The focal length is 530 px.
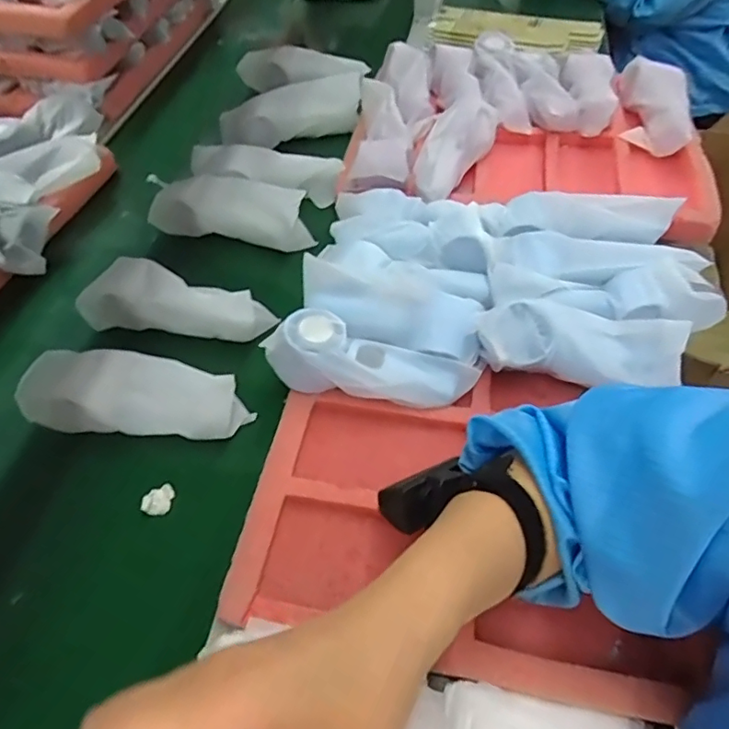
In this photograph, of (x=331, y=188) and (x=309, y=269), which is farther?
(x=331, y=188)

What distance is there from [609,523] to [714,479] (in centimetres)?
6.0

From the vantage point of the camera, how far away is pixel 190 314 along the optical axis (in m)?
0.522

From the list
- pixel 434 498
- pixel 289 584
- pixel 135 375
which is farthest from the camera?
pixel 135 375

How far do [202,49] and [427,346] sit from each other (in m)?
0.824

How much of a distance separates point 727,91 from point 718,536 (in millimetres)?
1292

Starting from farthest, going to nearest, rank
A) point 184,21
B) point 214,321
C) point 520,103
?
point 184,21
point 520,103
point 214,321

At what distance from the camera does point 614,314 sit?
471 millimetres

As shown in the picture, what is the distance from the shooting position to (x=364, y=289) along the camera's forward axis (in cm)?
48.6

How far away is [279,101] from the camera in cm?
72.5

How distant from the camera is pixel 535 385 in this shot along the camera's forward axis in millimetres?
476

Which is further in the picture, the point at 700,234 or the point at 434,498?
the point at 700,234

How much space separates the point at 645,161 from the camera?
671 millimetres

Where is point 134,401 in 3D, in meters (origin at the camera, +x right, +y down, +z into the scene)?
(-0.197, 0.032, 0.458)

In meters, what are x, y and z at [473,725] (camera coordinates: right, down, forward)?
(0.069, 0.229, 0.339)

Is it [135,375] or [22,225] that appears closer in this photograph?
[135,375]

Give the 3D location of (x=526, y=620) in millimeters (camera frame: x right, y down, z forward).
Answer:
(111, 176, 368)

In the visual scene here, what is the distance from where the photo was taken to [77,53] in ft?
2.467

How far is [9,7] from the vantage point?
0.702 metres

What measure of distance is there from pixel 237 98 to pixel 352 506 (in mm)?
916

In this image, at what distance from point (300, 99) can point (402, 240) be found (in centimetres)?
31.9

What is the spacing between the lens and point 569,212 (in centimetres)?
54.1

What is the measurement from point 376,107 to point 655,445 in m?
0.561
